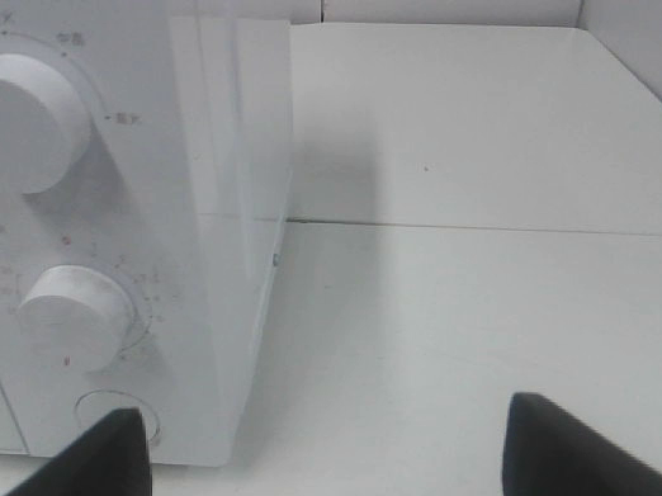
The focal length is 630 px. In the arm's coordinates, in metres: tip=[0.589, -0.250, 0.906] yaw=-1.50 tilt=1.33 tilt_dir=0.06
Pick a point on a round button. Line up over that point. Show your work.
Round button: at (14, 119)
Where the gripper would land: below the picture
Gap right in the picture: about -0.082 m
Gap up in the picture: about 0.088 m
Picture right, in the arm's axes = (cos(yaw), sin(yaw)) = (cos(-1.50), sin(-1.50)) = (0.071, -0.997)
Picture up, in the arm's axes = (-sin(yaw), cos(yaw)) = (0.997, 0.071)
Move = gap right * picture right + gap up * picture up = -0.082 * (0.071, -0.997) + 0.088 * (0.997, 0.071) = (0.082, 0.088) m
Goal = tip + move = (0.589, -0.250) + (0.082, 0.088) = (0.671, -0.162) m
Length of the move = sqrt(0.082^2 + 0.088^2) = 0.120 m
Lined up before moving (within 0.02 m)? 0.120 >= 0.02, so no
